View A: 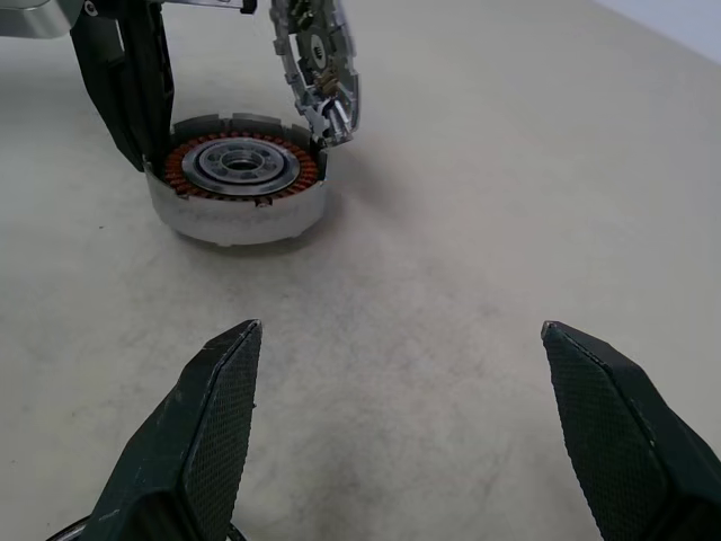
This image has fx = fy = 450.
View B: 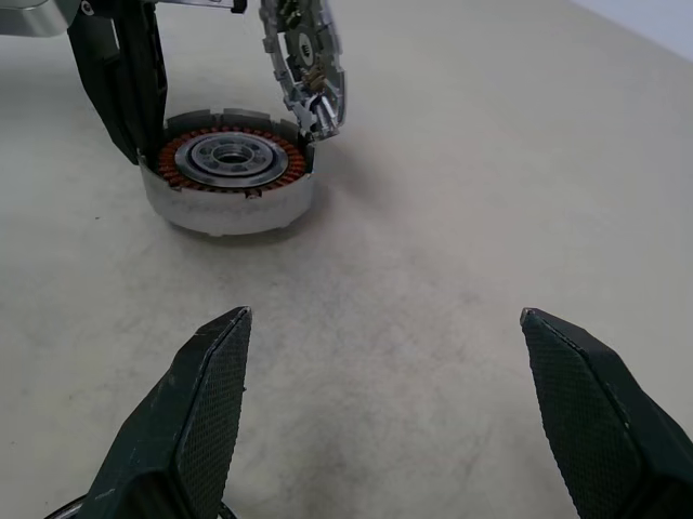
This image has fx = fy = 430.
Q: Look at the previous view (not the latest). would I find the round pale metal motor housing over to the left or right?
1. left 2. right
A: 1
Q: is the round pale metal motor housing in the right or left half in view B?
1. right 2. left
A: 2
